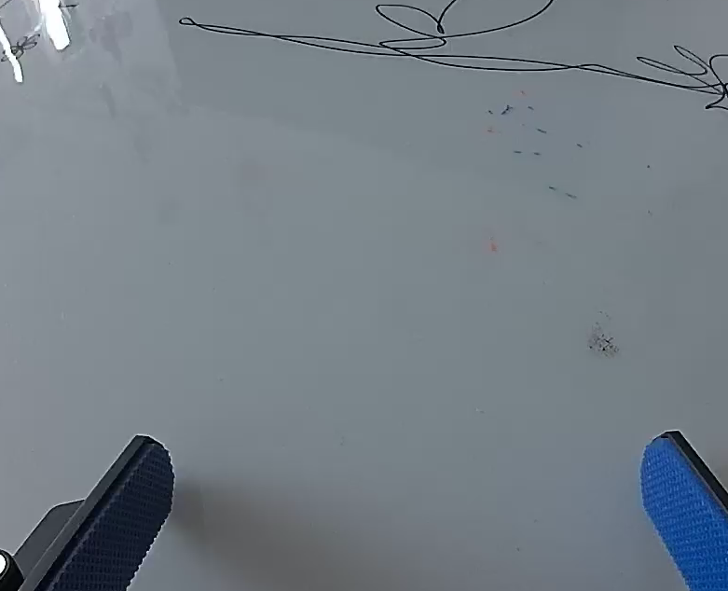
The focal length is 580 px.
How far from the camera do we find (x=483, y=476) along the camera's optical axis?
0.111 m

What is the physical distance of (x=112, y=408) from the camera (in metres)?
0.125

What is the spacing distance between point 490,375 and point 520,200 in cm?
5.4

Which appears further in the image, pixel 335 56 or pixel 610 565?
pixel 335 56

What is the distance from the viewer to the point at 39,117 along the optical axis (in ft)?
0.647

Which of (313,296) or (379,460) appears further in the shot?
(313,296)

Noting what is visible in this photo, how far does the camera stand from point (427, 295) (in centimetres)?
13.7

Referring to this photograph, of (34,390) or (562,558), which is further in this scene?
(34,390)

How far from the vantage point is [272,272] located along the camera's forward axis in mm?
144

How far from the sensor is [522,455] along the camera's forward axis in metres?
0.113

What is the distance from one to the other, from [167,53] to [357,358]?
6.36 inches

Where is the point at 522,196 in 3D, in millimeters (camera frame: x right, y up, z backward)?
(44, 28, -154)

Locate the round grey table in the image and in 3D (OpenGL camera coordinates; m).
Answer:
(315, 281), at (-0.012, 0.003, -0.142)

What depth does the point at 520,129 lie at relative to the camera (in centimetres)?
17.1

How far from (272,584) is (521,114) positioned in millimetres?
153

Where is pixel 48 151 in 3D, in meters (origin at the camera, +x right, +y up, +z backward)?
(-0.116, 0.052, -0.184)

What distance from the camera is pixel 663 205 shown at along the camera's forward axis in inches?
5.90

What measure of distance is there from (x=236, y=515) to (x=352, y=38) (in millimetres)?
174
